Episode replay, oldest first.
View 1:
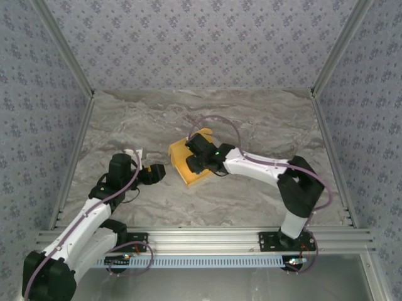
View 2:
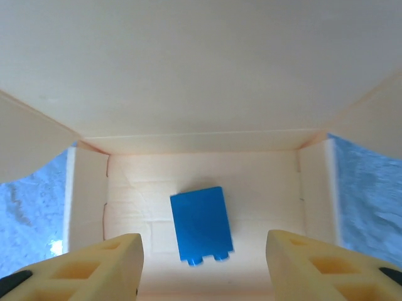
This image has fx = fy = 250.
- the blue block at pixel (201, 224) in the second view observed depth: 0.143 m
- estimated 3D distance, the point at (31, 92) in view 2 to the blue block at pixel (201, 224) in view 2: 0.105 m
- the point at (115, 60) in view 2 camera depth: 0.068 m
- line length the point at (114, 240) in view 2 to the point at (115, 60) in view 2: 0.060 m
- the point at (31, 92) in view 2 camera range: 0.085 m
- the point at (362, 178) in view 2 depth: 0.178 m
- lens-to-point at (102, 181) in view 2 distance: 0.173 m
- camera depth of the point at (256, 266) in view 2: 0.171 m
